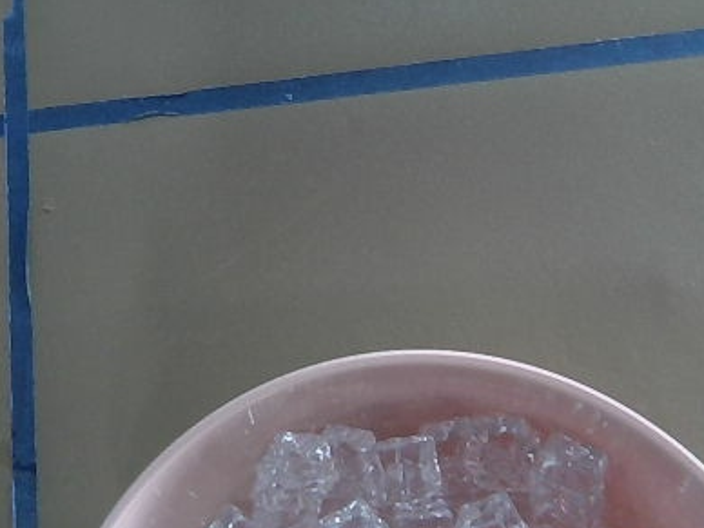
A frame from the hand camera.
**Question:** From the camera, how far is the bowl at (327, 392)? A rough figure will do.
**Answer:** around 236 millimeters

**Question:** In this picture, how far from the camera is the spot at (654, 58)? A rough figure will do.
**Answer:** around 322 millimeters

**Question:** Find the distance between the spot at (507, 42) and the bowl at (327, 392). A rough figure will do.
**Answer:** around 169 millimeters

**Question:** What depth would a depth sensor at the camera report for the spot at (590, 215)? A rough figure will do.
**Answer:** around 318 millimeters

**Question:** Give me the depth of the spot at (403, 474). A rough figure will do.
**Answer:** around 269 millimeters

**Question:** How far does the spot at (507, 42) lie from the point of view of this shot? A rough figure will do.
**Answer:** around 330 millimeters

